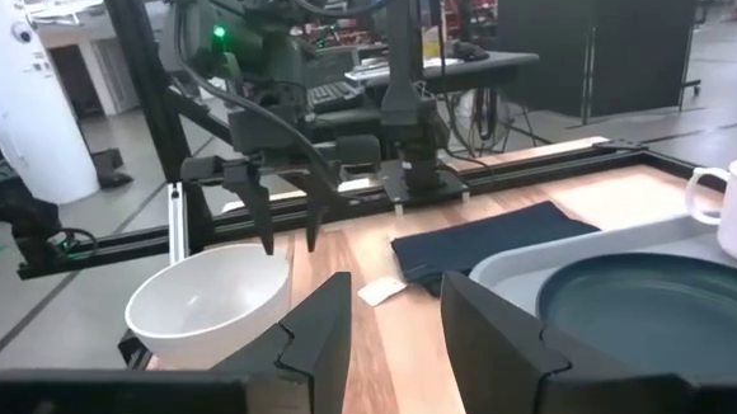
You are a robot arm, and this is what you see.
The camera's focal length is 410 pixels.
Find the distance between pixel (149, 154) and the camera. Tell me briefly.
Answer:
Pixel (149, 154) lies at roughly 525.9 centimeters from the camera.
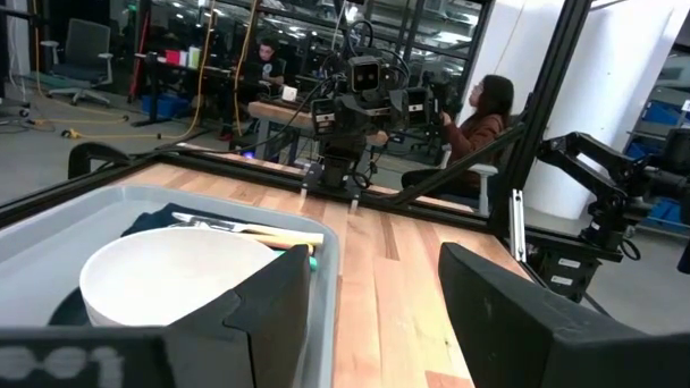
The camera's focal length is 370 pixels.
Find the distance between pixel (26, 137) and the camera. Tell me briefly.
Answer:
Pixel (26, 137) lies at roughly 328.4 centimeters from the camera.
